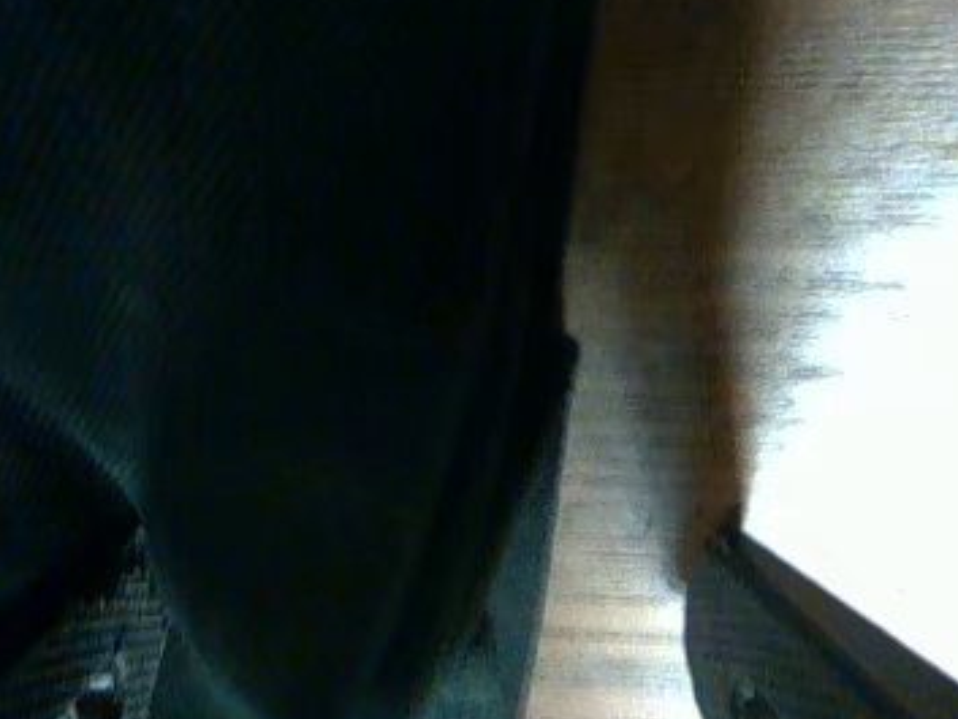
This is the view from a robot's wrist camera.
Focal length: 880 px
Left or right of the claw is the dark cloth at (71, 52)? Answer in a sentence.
The dark cloth lies to the gripper's left.
